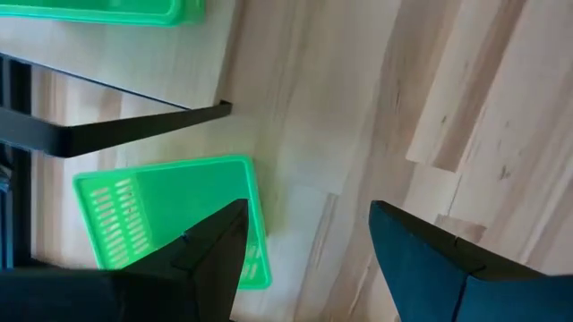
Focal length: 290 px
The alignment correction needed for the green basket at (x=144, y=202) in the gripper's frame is 0.157 m left and 0.082 m down.
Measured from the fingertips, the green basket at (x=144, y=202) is 0.242 m away.
